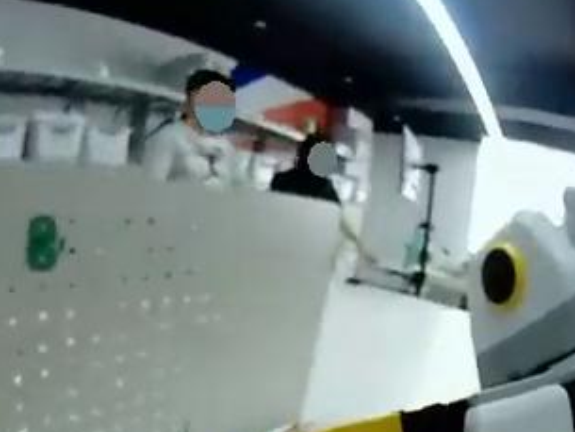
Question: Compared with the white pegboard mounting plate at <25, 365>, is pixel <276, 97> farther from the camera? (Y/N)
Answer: Y.

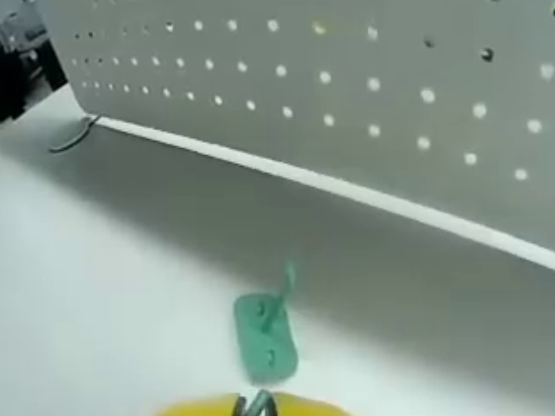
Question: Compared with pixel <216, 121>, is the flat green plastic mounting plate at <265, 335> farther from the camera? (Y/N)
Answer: N.

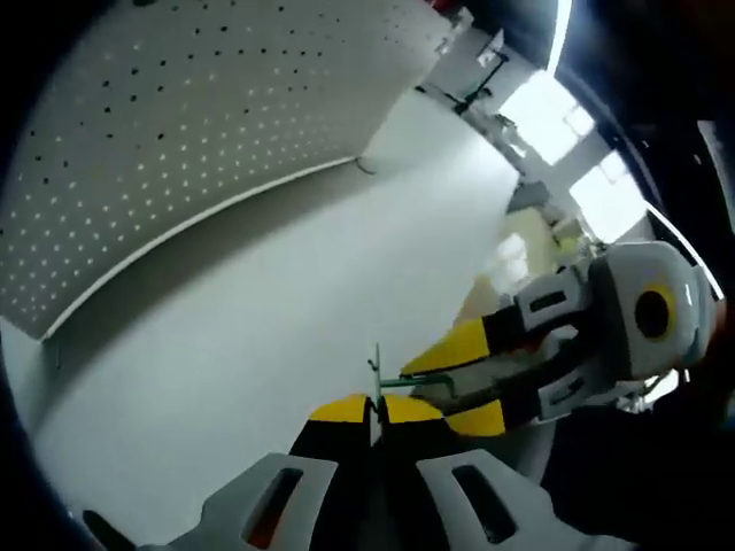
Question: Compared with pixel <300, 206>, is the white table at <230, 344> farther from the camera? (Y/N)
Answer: N.

